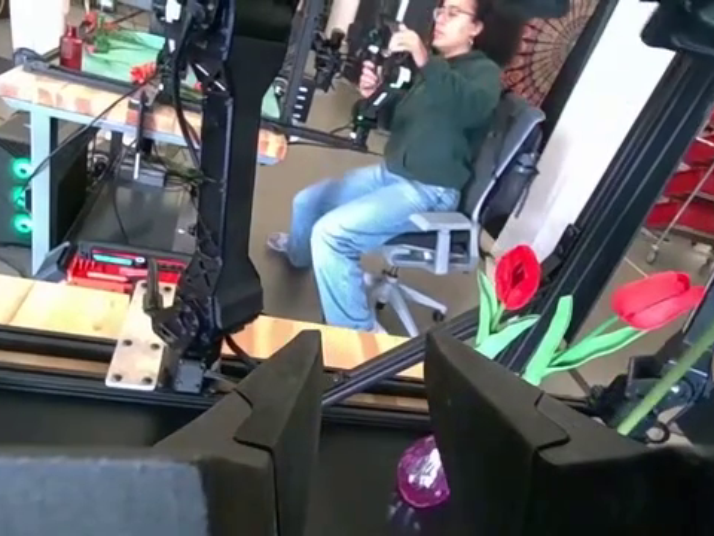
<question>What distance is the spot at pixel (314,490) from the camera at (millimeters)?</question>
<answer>480 millimeters.</answer>
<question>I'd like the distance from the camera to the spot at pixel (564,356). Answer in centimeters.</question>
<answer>37.4 centimeters.</answer>
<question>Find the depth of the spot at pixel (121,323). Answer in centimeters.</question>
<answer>58.2 centimeters.</answer>
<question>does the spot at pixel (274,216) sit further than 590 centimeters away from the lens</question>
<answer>No.</answer>
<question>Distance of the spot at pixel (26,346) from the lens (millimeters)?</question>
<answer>498 millimeters.</answer>
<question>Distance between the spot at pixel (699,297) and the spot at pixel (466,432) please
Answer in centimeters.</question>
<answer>29.7 centimeters.</answer>
